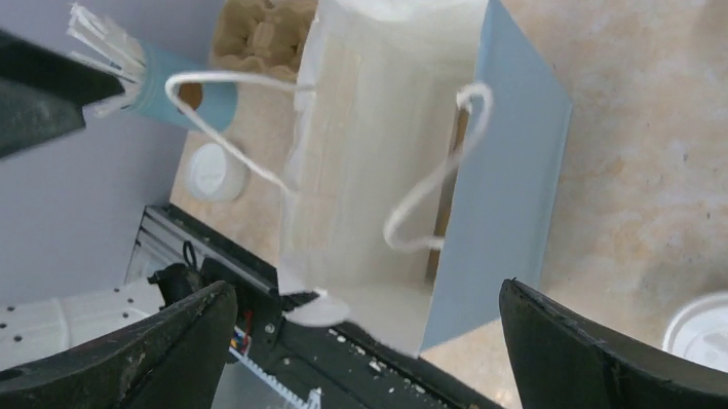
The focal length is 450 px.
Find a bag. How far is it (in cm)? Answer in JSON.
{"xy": [401, 47], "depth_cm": 35.9}
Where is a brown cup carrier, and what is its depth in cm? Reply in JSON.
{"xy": [259, 36], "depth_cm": 60.7}
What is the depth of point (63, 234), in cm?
74.7
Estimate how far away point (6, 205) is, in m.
0.67
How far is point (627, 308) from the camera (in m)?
0.42
